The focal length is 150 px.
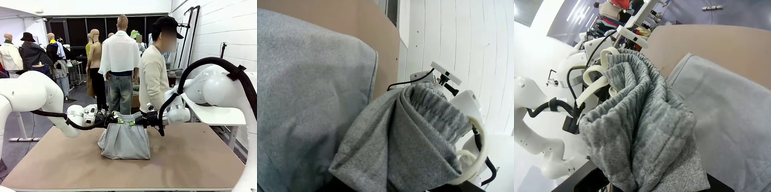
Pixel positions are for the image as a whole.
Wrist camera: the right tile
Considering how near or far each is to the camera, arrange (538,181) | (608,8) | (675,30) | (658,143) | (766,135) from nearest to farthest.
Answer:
1. (658,143)
2. (766,135)
3. (675,30)
4. (538,181)
5. (608,8)

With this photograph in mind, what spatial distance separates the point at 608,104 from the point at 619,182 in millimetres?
57

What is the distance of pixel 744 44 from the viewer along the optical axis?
20.0 centimetres

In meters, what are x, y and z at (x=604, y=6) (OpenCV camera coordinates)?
(-1.043, -2.571, 3.285)

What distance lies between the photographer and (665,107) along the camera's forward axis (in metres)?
0.10

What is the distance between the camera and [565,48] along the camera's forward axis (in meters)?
3.40

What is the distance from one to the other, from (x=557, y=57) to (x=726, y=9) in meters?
3.87

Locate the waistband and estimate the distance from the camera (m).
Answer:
(639, 116), 0.109 m

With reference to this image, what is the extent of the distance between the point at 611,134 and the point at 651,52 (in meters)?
0.52

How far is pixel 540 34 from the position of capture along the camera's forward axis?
114.53 inches

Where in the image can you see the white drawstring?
(596, 80)

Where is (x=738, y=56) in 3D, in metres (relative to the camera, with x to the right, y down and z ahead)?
(0.167, -0.077, 0.207)

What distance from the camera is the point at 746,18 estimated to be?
1.13 m

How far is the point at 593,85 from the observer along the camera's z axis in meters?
0.19

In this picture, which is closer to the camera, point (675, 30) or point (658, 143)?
point (658, 143)

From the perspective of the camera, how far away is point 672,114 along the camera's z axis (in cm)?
9.0

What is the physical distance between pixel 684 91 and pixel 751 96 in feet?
0.50

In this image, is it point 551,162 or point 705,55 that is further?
point 551,162

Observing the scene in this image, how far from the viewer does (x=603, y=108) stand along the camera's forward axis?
3.97 inches
